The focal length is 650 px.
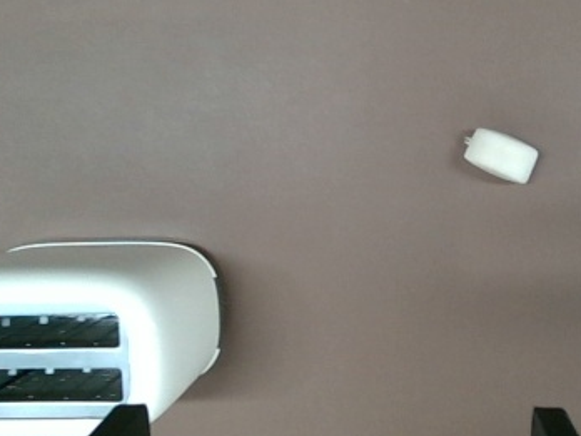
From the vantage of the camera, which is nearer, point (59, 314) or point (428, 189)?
point (59, 314)

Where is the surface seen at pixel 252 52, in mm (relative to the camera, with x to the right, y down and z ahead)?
(-34, -159, 628)

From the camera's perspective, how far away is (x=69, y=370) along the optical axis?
57.3cm

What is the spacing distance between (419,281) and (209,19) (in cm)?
32.4

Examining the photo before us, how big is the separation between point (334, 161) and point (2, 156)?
1.082ft

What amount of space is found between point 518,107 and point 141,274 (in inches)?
14.57

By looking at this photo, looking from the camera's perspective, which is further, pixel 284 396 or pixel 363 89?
pixel 284 396

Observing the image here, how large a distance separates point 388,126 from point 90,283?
0.295m

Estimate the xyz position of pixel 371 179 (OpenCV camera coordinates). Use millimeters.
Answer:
(79, -37, 620)

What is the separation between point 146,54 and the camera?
2.118 ft

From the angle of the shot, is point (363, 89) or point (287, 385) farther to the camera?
point (287, 385)

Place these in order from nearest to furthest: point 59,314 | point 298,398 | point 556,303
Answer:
point 59,314, point 556,303, point 298,398

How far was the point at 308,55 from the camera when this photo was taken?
619 millimetres

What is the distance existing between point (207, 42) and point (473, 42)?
25.4cm

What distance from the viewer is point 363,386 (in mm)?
642

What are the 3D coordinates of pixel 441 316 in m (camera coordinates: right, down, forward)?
(0.148, 0.096, 0.622)

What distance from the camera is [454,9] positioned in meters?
0.591

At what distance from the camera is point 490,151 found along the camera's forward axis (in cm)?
56.2

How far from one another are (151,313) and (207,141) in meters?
0.194

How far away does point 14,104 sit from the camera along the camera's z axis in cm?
67.3

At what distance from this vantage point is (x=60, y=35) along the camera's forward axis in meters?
0.658

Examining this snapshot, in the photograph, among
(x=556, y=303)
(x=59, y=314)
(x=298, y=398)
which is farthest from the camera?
(x=298, y=398)

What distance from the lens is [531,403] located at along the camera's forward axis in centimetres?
61.5
